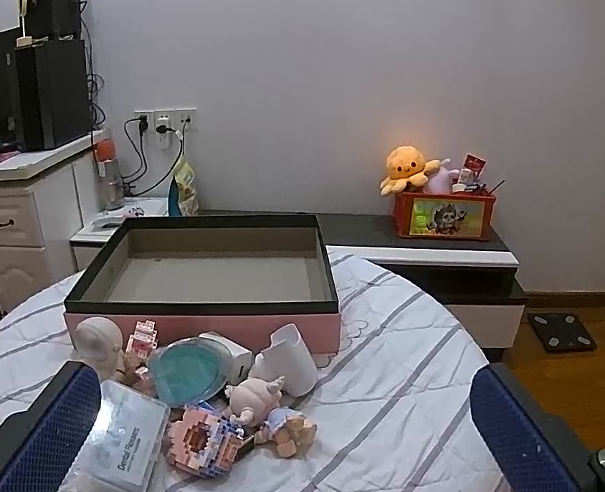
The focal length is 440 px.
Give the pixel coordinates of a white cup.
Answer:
(292, 357)

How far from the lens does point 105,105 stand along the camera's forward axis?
1.55m

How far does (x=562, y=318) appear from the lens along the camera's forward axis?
1.68 meters

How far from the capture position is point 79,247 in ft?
4.47

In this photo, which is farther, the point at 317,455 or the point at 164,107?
the point at 164,107

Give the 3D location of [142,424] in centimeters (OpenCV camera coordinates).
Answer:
(-11.9, 13.4, 29.8)

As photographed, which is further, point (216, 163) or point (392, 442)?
point (216, 163)

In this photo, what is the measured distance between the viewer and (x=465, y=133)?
1526mm

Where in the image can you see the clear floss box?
(128, 443)

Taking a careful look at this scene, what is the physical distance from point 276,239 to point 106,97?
128.5 centimetres

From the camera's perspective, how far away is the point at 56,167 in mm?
1266

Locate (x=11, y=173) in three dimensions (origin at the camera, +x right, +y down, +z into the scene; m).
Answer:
(-0.861, -0.214, 1.099)

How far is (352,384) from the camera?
0.40m

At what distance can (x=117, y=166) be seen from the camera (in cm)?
156.0

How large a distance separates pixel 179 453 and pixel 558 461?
29.2 cm

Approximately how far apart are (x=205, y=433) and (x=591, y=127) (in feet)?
5.94

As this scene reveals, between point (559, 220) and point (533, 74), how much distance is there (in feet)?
2.02

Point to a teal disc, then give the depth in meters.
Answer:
(188,371), 0.364 meters

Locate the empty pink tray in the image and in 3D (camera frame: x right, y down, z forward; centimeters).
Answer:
(206, 325), at (-9.4, 7.7, 42.0)

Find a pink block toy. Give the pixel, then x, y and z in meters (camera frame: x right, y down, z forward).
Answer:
(203, 440), at (-0.073, 0.146, 0.305)

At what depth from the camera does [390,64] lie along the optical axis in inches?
57.02

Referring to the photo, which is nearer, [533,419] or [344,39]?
[533,419]
